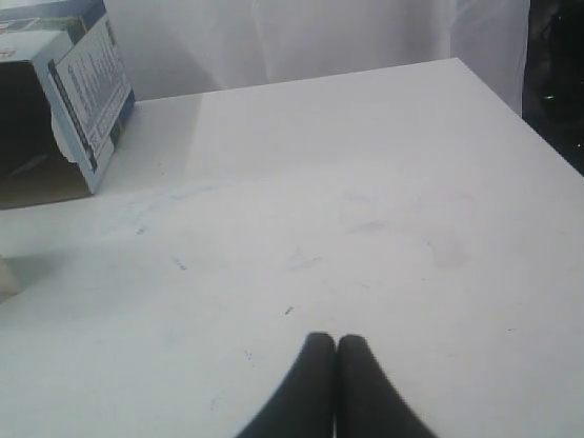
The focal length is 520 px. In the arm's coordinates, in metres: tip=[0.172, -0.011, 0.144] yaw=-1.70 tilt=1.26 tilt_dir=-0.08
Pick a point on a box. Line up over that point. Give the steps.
Box: pixel (58, 100)
Going straight down, the gripper lands: below the image
Offset right in the image ≈ -0.242 m
Offset up in the image ≈ 0.344 m
Image right, in the arm's axes = (cos(yaw), sin(yaw)) = (cos(-1.70), sin(-1.70)) = (-0.129, -0.992)
Image up, in the arm's axes = (-sin(yaw), cos(yaw)) = (0.992, -0.129)
Move = offset right * image right + offset up * image up = -0.242 * (-0.129, -0.992) + 0.344 * (0.992, -0.129) = (0.372, 0.196) m
New position = tip + move = (0.172, -0.011) + (0.372, 0.196) = (0.544, 0.185) m
Distance to move = sqrt(0.372^2 + 0.196^2) = 0.420 m
Lined up before the move (within 0.02 m)? 0.420 >= 0.02, so no
